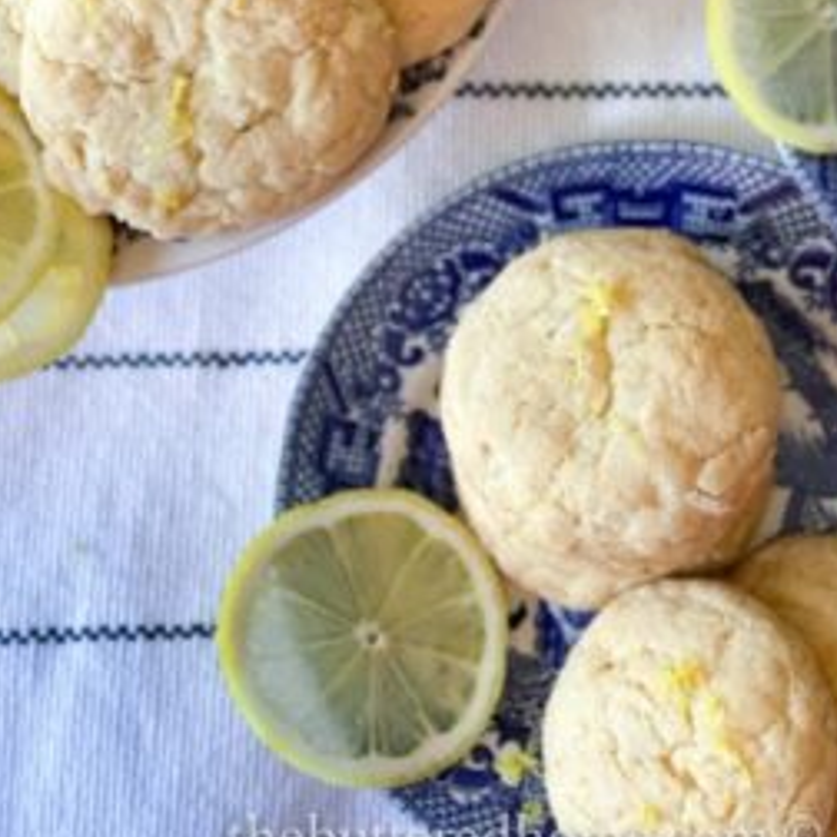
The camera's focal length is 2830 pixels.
Operator: How far does the camera sit from the cookie at 609,413? Use cm. A rough figure will do.
Robot: 53
Operator: How far back from the lens is the lemon slice at 367,639? Use cm. A rough figure will do.
Robot: 55
Operator: is point 476,151 further away than 30 cm from cam
Robot: Yes
